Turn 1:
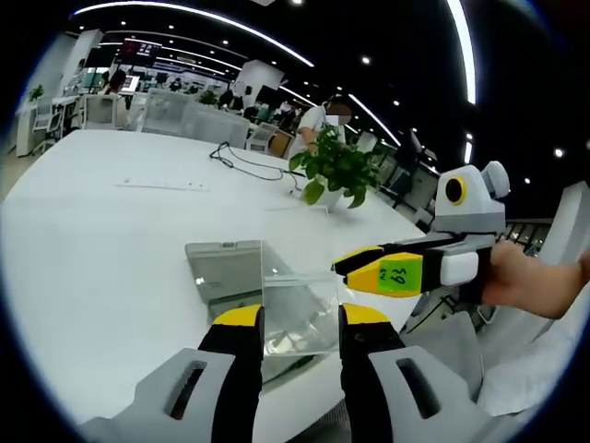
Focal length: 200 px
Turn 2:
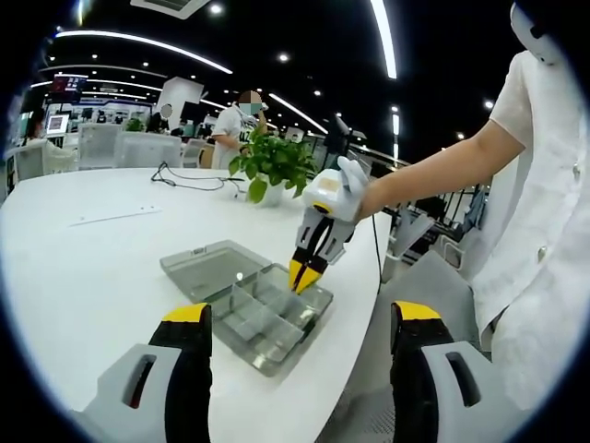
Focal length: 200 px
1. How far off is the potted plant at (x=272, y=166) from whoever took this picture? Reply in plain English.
Maybe 68.7 centimeters.
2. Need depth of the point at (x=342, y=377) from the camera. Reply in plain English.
Roughly 18.2 centimeters from the viewpoint.
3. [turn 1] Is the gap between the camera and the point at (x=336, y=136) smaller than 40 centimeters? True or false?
false
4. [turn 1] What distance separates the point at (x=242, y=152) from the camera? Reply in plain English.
About 104.0 centimeters.
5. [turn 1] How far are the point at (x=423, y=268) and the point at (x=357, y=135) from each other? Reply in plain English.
Somewhere around 571.6 centimeters.
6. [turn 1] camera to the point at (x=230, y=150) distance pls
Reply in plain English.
About 96.2 centimeters.
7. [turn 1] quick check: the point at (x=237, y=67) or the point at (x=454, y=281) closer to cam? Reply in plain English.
I'd say the point at (x=454, y=281).
